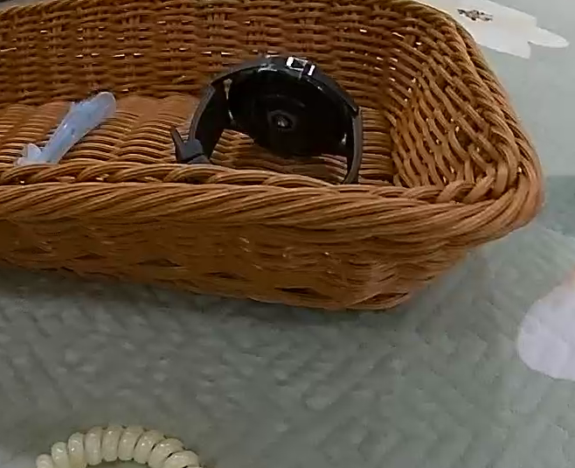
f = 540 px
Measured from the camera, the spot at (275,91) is 182 millimetres away.
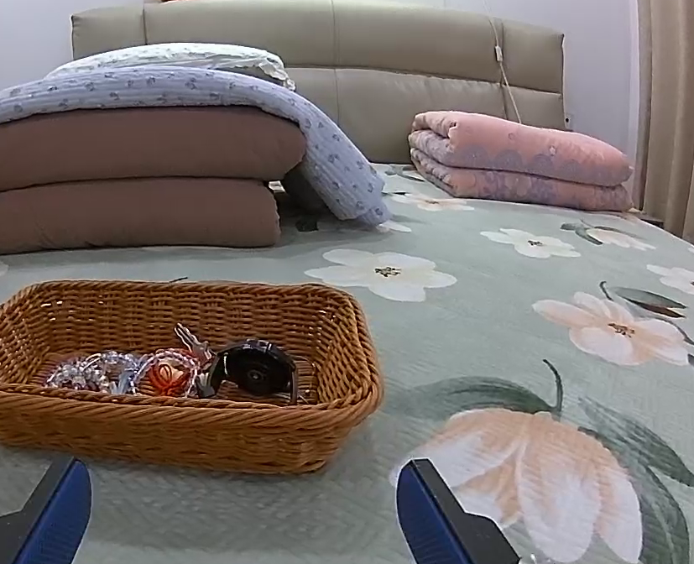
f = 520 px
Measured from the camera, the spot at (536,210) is 1253 millimetres away.
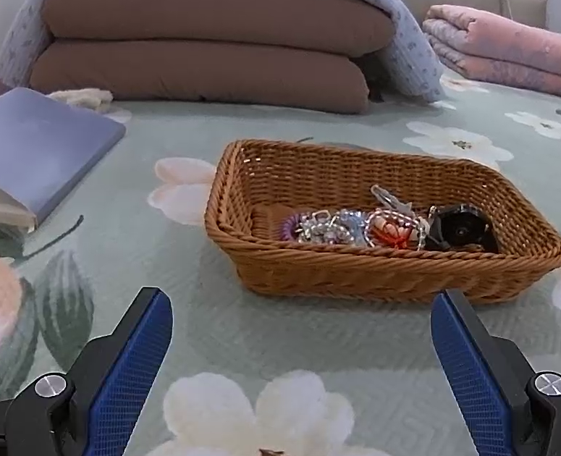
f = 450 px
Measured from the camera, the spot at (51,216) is 392 millimetres away.
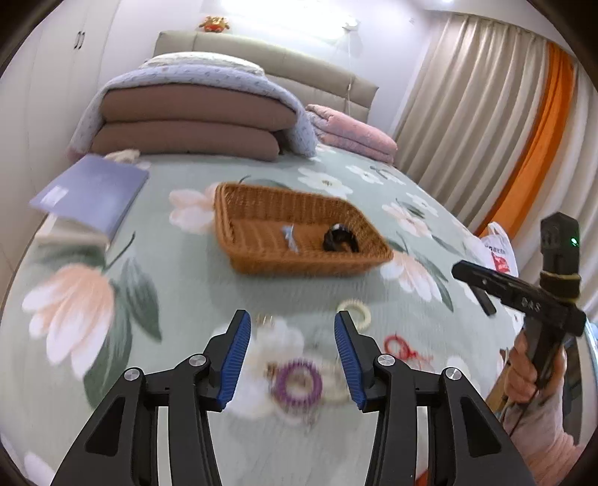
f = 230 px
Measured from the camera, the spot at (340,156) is 1120 millimetres away.
